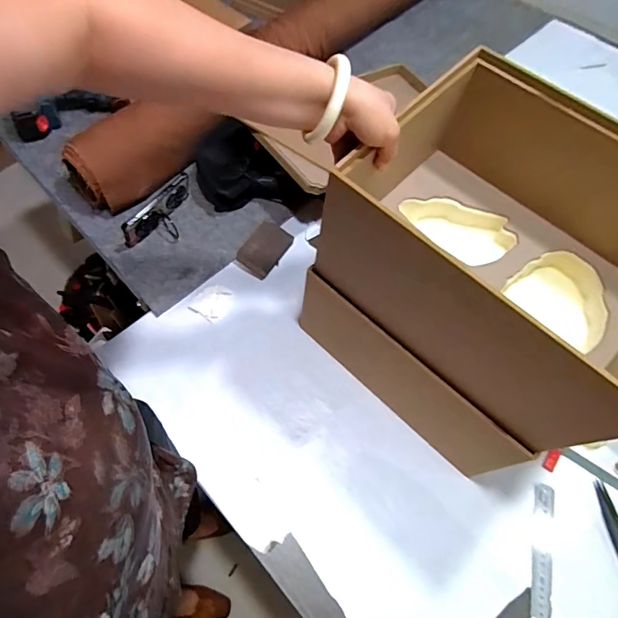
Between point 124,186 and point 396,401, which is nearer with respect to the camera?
point 396,401

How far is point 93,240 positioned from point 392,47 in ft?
2.780

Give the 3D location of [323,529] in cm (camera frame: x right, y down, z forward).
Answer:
(1.5, 31.6, 62.8)

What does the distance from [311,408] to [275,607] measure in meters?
0.744

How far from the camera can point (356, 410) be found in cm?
69.7

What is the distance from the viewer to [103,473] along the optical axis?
200mm

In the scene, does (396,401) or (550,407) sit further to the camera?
(396,401)

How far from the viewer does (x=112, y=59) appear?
1.008 ft

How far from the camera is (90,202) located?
77.8 centimetres

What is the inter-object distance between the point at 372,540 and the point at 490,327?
346 mm

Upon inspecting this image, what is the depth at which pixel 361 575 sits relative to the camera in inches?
23.72

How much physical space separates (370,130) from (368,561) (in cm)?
55.2

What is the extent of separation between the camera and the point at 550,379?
1.541 feet

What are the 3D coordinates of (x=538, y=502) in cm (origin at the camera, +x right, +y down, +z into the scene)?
(31.6, 27.5, 66.0)

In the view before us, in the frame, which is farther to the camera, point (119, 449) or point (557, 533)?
point (557, 533)

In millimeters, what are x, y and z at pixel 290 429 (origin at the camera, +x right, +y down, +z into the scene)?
(-35, 190, 683)

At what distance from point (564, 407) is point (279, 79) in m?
0.411

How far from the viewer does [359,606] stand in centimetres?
57.9

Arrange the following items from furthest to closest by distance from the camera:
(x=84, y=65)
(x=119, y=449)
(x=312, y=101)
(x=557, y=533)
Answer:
(x=557, y=533) > (x=312, y=101) > (x=84, y=65) > (x=119, y=449)

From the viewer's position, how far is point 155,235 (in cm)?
78.5

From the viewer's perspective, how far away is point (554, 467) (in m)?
0.684

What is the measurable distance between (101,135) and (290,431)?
608 mm

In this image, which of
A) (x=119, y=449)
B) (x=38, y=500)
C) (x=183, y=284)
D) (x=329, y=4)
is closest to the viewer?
(x=38, y=500)
